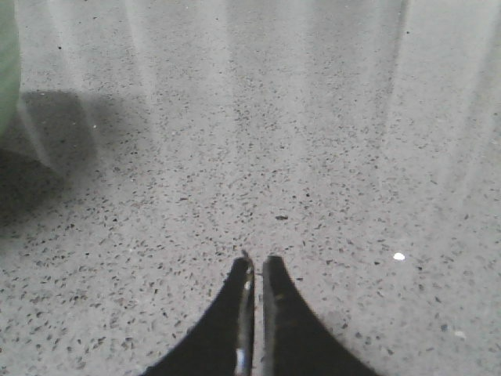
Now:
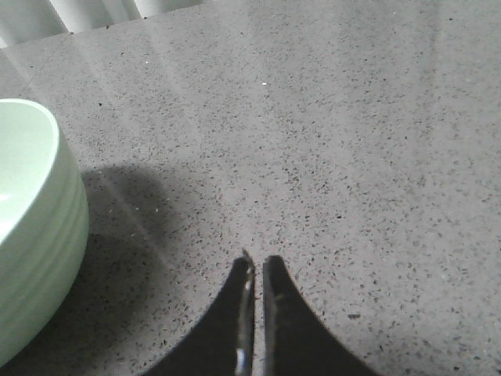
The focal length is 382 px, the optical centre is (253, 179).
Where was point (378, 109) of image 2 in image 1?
[334, 80]
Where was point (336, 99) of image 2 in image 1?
[296, 69]
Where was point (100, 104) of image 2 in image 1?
[60, 48]
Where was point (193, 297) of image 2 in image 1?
[115, 193]
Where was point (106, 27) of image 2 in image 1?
out of view
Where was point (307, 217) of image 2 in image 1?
[250, 145]
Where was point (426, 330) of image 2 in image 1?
[350, 232]
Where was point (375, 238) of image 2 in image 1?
[314, 164]
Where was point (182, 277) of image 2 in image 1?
[107, 177]
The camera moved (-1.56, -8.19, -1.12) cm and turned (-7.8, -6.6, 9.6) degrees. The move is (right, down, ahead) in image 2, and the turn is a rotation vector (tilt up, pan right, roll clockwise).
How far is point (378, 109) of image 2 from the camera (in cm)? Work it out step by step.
Match in image 1: (334, 80)
Lens distortion: small
Corrected for the turn = (334, 80) rotated by (7.8, 6.6, -9.6) degrees = (363, 1)
Disparity in y = 1 - 109 = -108 px
Pixels from centre = 1 - 179 = -178 px
Depth = (focal length * move down - pixels from centre * move ahead) / disparity = (382 * (-8.19) - (-178) * (-1.12)) / (-108) = (-3128.58 - 199.36) / (-108) = -3327.94 / (-108) = 30.8 cm
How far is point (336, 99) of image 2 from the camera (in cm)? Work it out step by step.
Match in image 1: (296, 69)
Lens distortion: small
Corrected for the turn = (296, 69) rotated by (7.8, 6.6, -9.6) degrees = (320, -2)
Disparity in y = -2 - 99 = -101 px
Pixels from centre = -2 - 179 = -181 px
Depth = (focal length * move down - pixels from centre * move ahead) / disparity = (382 * (-8.19) - (-181) * (-1.12)) / (-101) = (-3128.58 - 202.72) / (-101) = -3331.3 / (-101) = 33.0 cm
